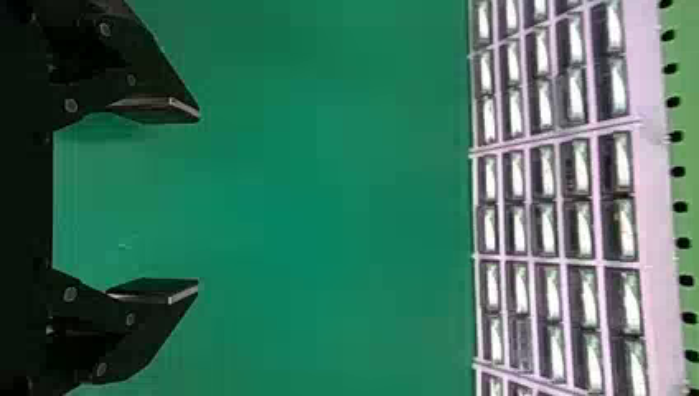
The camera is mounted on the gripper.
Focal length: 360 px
The photo places pixel (x=356, y=273) at a depth of 44.5 centimetres.
The direct distance between pixel (x=234, y=254) and pixel (x=488, y=27) works out to 51.3 centimetres.
From the camera's viewpoint, the farther of pixel (x=488, y=27) and pixel (x=234, y=254) is pixel (x=488, y=27).
Of pixel (x=449, y=286) and pixel (x=569, y=141), the more distant from the viewpoint is pixel (x=449, y=286).
The distance from the camera to pixel (x=403, y=375) is 48.1 centimetres.
From the lens, pixel (x=534, y=106) is about 50.1 centimetres away.
